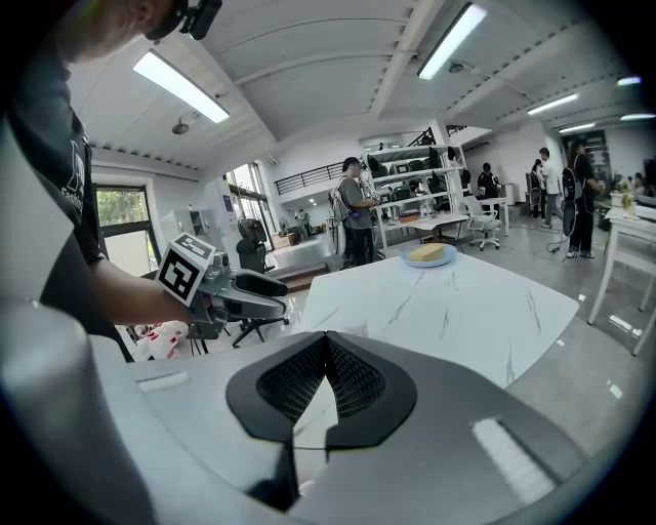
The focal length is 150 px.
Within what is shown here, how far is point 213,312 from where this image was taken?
0.191 m

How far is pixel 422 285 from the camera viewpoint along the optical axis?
45.8 cm

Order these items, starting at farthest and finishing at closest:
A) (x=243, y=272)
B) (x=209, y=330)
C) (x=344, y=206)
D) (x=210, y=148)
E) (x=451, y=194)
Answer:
1. (x=451, y=194)
2. (x=210, y=148)
3. (x=344, y=206)
4. (x=243, y=272)
5. (x=209, y=330)

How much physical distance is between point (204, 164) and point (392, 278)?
3948mm

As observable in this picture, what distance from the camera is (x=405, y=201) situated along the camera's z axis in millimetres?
2302

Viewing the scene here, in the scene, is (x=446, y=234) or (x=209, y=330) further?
(x=446, y=234)

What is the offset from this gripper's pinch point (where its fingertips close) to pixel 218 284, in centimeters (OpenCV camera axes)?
(-15.5, -1.1, 9.0)

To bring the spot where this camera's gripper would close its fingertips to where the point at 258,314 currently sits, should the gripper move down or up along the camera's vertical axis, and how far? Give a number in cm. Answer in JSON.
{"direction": "down", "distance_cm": 3.0}

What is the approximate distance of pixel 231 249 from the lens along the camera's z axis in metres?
2.876

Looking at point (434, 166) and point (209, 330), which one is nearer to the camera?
point (209, 330)

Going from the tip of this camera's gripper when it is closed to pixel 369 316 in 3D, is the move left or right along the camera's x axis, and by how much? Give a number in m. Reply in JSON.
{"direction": "right", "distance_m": 0.116}

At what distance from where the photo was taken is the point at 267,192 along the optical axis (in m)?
4.506

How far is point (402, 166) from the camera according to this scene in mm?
2250

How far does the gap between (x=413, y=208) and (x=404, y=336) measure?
3.442m

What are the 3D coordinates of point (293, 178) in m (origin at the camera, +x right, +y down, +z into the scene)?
(-1.126, -2.412, 4.505)

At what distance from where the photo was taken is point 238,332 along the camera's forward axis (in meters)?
1.709

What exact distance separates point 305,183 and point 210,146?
2947mm

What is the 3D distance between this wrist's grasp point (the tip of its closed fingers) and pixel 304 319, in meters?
0.393

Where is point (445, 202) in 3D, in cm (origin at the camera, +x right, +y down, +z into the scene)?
(280.8, -128.9, 313.0)

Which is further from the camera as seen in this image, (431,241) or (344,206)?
(431,241)

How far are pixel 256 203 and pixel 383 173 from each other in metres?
4.021

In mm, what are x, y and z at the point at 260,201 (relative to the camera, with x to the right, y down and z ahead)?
(-2230, -1762, 4636)

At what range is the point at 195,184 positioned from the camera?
2.529 meters

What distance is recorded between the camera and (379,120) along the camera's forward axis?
2381 millimetres

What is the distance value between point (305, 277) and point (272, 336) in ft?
4.555

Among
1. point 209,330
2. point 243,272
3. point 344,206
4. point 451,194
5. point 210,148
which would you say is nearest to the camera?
point 209,330

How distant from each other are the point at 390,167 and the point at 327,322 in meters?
2.968
